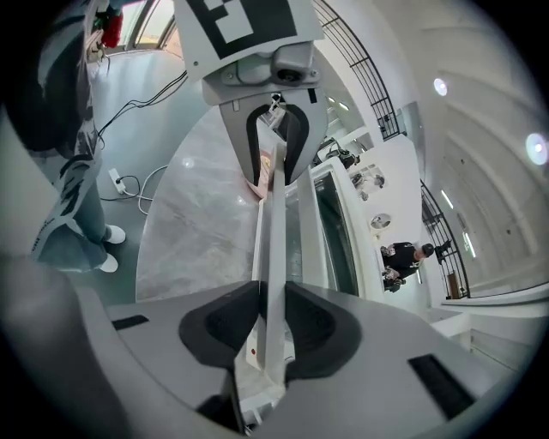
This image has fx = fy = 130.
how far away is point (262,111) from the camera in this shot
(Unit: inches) 4.1 inches
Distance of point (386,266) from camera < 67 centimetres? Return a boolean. false
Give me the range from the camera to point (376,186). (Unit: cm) 341.4 centimetres
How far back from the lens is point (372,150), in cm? 396.1 centimetres
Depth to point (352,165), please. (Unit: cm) 428.2 centimetres
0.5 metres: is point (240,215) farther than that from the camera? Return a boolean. false
